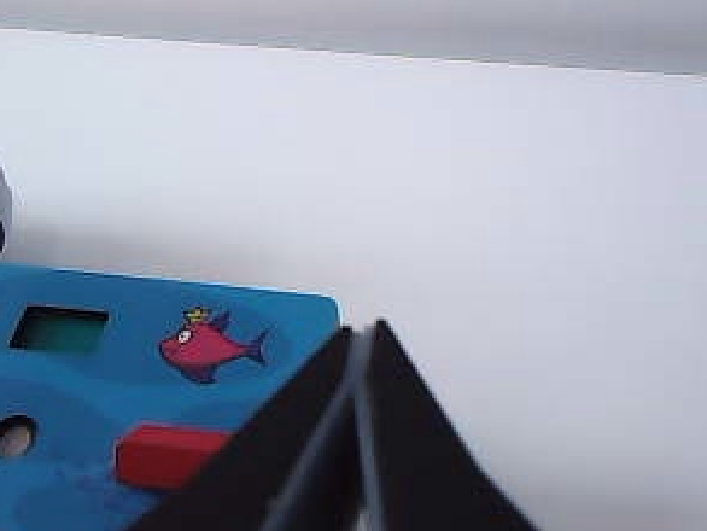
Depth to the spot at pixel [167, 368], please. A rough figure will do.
Maybe 13 inches.

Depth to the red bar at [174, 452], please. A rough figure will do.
Maybe 11 inches.

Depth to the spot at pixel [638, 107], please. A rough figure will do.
Maybe 20 inches.

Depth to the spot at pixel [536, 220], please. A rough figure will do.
Maybe 18 inches.

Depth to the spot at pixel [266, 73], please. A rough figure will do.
Maybe 22 inches.

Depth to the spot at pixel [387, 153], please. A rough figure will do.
Maybe 20 inches.

